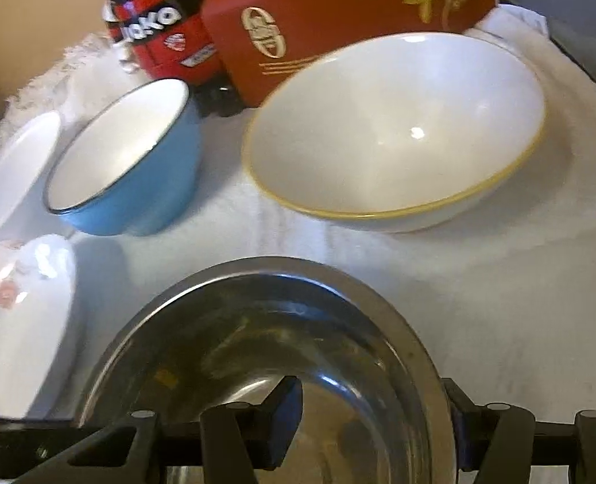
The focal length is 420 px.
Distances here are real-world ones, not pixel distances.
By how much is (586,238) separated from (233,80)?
0.311m

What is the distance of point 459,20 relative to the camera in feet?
1.072

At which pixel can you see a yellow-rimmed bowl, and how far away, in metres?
(395,134), 0.268 metres

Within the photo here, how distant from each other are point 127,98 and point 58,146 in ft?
0.245

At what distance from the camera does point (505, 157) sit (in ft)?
0.688

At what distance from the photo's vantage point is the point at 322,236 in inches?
9.32

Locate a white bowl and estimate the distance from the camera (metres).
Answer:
(10, 174), 0.400 metres

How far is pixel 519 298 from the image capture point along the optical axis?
0.164 metres

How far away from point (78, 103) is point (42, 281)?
22.9 cm

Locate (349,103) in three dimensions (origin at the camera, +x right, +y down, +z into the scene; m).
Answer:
(0.031, -0.090, 0.262)

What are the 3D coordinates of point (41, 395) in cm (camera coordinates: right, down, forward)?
(-16.4, 8.9, 21.9)

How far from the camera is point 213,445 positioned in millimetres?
75

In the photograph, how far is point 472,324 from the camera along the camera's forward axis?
16.8 centimetres

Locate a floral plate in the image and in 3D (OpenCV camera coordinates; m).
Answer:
(16,323), at (-0.258, 0.065, 0.319)

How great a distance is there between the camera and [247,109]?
1.251 ft

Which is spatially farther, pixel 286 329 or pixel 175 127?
pixel 175 127

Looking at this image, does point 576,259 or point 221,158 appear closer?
point 576,259

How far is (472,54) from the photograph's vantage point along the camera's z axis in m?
0.214

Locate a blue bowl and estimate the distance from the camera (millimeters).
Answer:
(131, 174), 254 millimeters

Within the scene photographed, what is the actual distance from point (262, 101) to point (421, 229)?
0.731ft

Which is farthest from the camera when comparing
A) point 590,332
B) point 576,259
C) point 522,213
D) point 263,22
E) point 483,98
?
point 263,22

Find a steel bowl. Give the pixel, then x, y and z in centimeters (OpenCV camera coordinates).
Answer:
(269,335), at (-1.2, 3.6, 16.3)
